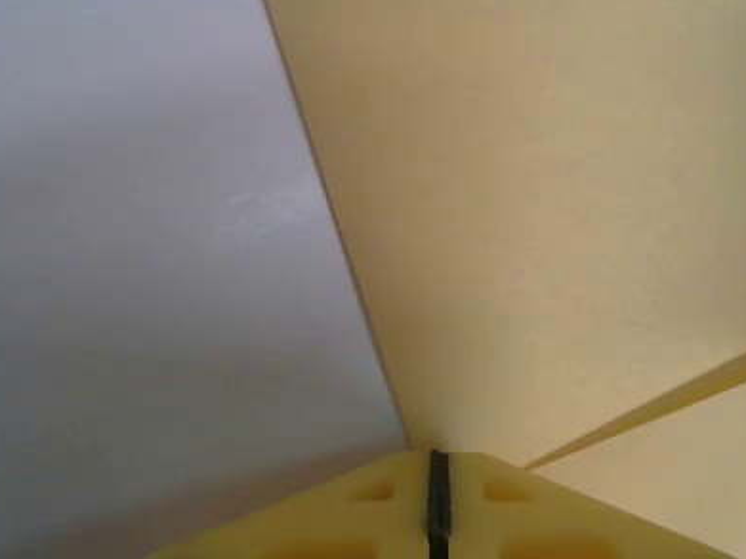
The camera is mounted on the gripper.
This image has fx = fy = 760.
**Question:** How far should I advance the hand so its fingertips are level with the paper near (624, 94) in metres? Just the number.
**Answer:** 0.038

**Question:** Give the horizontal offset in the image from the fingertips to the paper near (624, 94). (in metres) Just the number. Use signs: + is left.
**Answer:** -0.027

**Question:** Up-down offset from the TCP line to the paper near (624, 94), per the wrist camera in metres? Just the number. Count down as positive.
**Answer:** -0.039

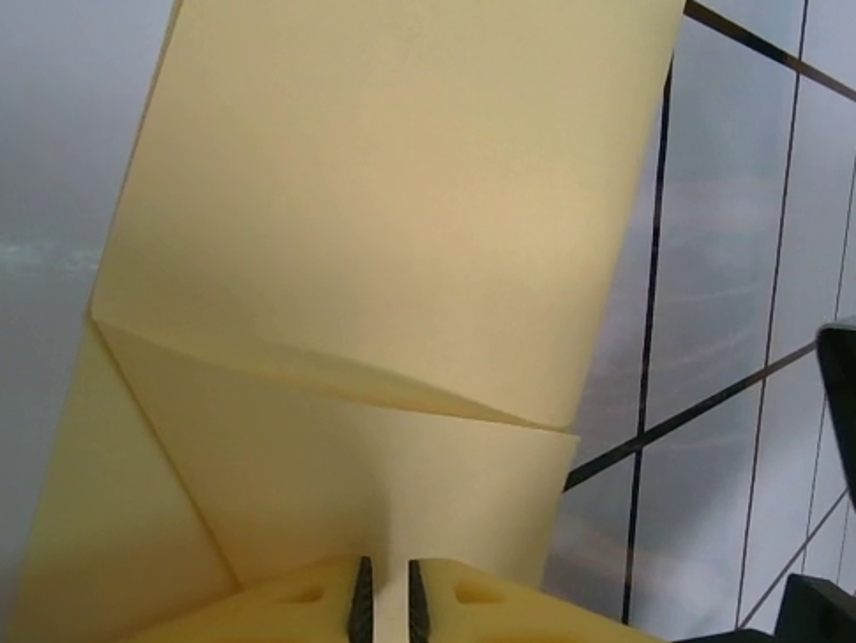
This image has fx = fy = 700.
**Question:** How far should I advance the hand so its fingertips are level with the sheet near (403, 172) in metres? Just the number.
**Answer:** 0.027

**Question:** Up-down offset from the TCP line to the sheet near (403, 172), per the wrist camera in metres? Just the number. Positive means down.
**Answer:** -0.050

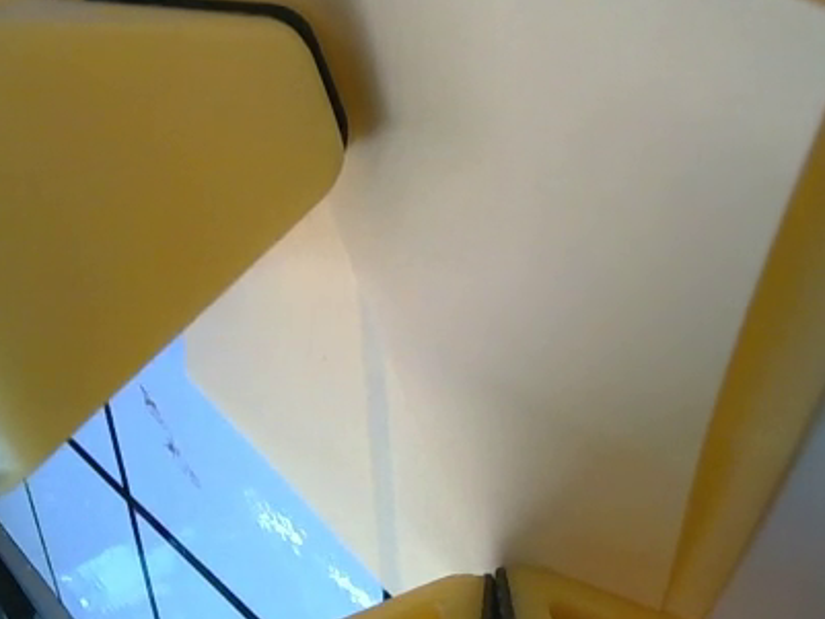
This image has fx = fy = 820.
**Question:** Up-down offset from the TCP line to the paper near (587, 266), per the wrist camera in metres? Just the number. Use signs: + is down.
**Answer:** -0.044

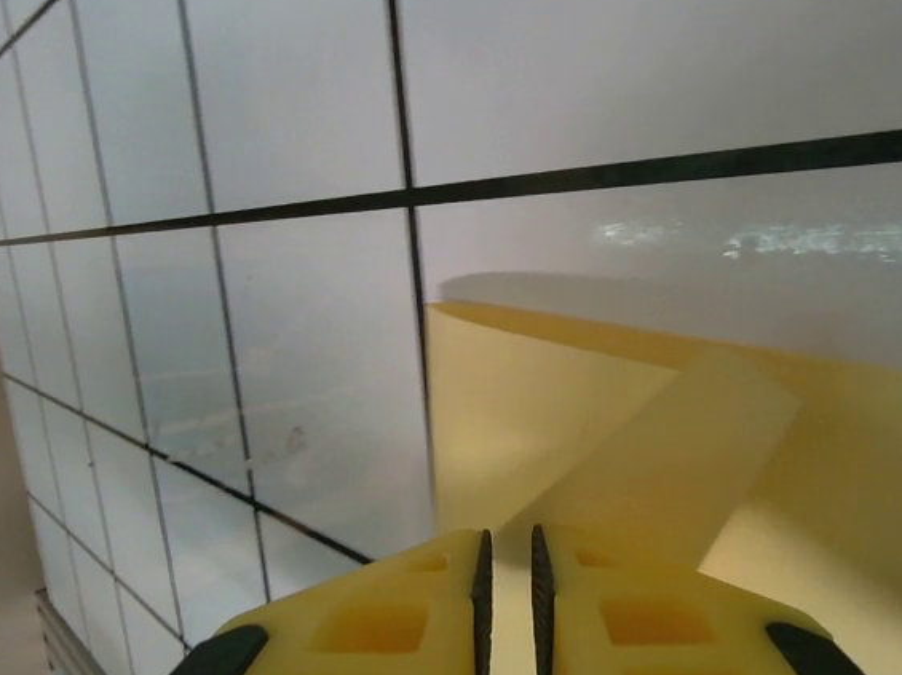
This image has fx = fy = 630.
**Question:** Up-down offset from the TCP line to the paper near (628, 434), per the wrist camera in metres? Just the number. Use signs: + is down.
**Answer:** -0.005

